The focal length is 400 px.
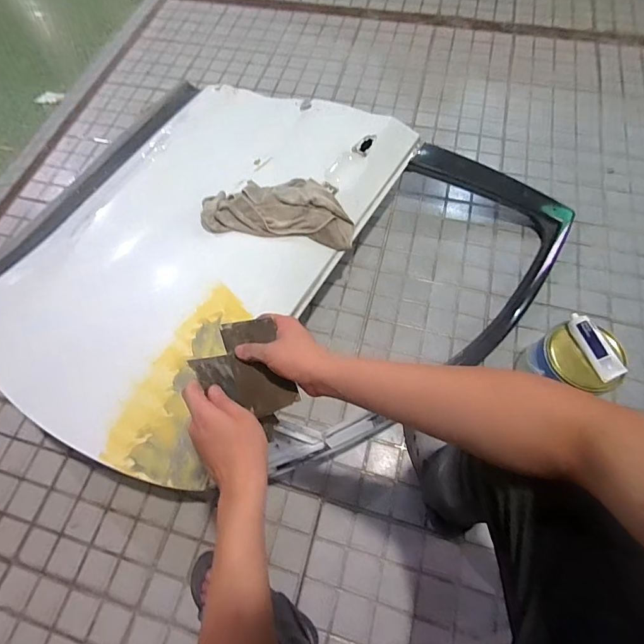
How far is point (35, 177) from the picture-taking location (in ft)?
4.850

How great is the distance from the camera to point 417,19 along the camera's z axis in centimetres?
187.2

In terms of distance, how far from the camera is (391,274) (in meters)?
1.204

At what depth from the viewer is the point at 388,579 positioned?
0.879 metres

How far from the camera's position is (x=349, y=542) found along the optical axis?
0.908 m

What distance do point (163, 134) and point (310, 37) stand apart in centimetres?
98.8

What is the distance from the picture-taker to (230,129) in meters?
1.236

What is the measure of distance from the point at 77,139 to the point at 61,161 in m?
0.129

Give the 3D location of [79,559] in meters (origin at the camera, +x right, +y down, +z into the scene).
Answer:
(-0.549, 0.537, 0.906)

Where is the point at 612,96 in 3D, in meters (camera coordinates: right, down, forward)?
(1.224, -0.950, 1.705)

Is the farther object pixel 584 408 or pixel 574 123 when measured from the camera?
pixel 574 123

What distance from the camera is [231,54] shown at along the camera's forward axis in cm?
179.1

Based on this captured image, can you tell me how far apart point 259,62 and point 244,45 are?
0.178 m

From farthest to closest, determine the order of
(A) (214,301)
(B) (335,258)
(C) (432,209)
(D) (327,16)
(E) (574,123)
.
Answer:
(D) (327,16)
(E) (574,123)
(C) (432,209)
(B) (335,258)
(A) (214,301)

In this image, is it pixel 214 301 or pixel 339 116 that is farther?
pixel 339 116

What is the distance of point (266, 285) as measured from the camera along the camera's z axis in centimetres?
99.4

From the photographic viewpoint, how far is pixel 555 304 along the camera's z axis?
48.43 inches

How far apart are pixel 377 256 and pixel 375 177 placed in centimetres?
23.0

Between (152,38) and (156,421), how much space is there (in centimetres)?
192.5

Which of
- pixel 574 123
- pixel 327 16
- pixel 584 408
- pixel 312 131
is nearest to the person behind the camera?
pixel 584 408

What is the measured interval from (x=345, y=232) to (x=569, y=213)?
0.813m

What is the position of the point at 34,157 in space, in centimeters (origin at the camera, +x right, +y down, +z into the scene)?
(-116.4, -66.6, 158.3)

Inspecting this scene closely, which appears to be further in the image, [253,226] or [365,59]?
[365,59]
